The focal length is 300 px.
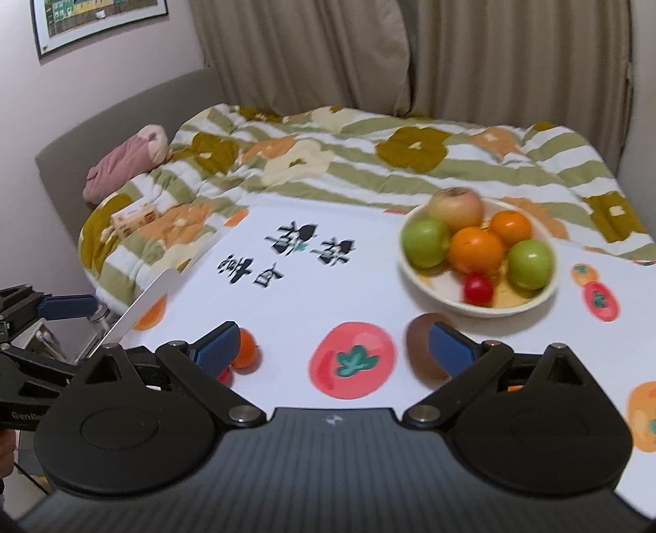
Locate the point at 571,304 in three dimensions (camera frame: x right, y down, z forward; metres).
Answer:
(0.272, 0.060, 0.265)

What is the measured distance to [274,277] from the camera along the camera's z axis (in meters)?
0.369

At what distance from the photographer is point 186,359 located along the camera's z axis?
7.8 cm

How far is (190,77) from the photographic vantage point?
1300 millimetres

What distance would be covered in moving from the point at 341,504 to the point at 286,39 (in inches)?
64.10

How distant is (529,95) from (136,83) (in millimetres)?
1807

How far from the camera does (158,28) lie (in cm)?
107.4

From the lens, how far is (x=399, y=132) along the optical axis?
104.3 cm

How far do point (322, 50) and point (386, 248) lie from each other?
4.018 ft

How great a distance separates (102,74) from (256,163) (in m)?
0.906

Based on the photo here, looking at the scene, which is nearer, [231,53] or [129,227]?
[129,227]

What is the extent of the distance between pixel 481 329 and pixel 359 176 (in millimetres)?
690

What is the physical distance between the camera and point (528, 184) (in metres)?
0.706

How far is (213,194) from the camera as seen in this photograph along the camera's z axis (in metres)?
0.976

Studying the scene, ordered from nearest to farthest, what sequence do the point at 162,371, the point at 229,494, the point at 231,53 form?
the point at 229,494
the point at 162,371
the point at 231,53

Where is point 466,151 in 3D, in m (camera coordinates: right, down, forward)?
(0.405, -0.304, 0.826)

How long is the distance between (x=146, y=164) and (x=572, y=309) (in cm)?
124.8

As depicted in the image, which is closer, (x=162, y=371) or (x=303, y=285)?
(x=162, y=371)

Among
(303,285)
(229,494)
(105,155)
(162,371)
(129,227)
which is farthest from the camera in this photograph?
(105,155)

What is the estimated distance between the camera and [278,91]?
58.32 inches

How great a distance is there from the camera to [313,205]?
19.19 inches

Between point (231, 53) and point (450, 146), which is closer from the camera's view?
point (450, 146)

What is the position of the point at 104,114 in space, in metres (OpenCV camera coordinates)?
(-0.969, -0.584, 0.932)
